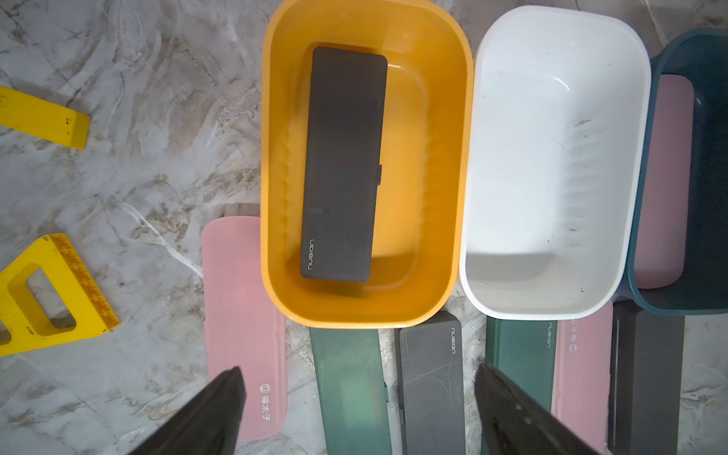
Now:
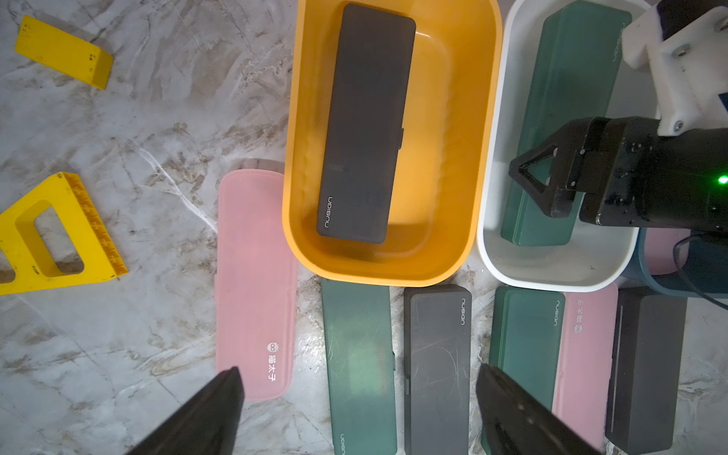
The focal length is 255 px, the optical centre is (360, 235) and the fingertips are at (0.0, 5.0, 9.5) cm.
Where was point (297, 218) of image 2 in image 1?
[279, 261]
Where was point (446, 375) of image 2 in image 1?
[439, 404]
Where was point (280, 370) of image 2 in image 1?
[274, 409]
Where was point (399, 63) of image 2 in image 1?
[373, 98]
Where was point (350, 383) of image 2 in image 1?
[344, 418]
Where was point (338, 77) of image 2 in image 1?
[311, 120]
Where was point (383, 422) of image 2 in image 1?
[380, 450]
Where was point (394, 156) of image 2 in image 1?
[373, 193]
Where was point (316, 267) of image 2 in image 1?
[299, 315]
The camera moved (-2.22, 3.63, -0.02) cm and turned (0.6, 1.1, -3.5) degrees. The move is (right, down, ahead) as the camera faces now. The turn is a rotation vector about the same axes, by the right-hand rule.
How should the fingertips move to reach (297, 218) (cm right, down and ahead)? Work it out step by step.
In image 1: (279, 261)
Lens distortion: small
With the camera's turn undone = (279, 261) rotated by (-0.6, -1.1, 3.5) degrees = (272, 259)
Disparity in y = 259 - 218 = 41 px
Pixels from centre = 259 - 235 = 24 px
Depth = (focal length * move down - pixels from centre * move ahead) / disparity = (255 * 3.63 - 24 * (-0.02)) / 41 = (925.65 - (-0.48)) / 41 = 926.13 / 41 = 22.6 cm
Right of the camera = (x - centre x) * depth / focal length = (297 - 360) * 22.6 / 255 = -5.6 cm
Down from the camera = (y - centre y) * depth / focal length = (218 - 235) * 22.6 / 255 = -1.5 cm
Offset = (right, down, depth) - fingertips = (-5.6, -1.5, 22.6) - (0.0, 5.0, 9.5) = (-5.6, -6.5, 13.1) cm
Between the fingers? no
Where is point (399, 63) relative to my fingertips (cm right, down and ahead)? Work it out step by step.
In image 1: (373, 98)
Lens distortion: small
With the camera's turn undone = (373, 98) rotated by (-0.6, -1.1, 3.5) degrees = (376, 102)
Disparity in y = 102 - 63 = 39 px
Pixels from centre = 102 - 235 = -133 px
Depth = (focal length * move down - pixels from centre * move ahead) / disparity = (255 * 3.63 - (-133) * (-0.02)) / 39 = (925.65 - 2.66) / 39 = 922.99 / 39 = 23.7 cm
Right of the camera ~ 3.7 cm
Down from the camera ~ -15.0 cm
Offset = (right, down, depth) - fingertips = (3.7, -15.0, 23.7) - (0.0, 5.0, 9.5) = (3.7, -20.0, 14.2) cm
Between the fingers? no
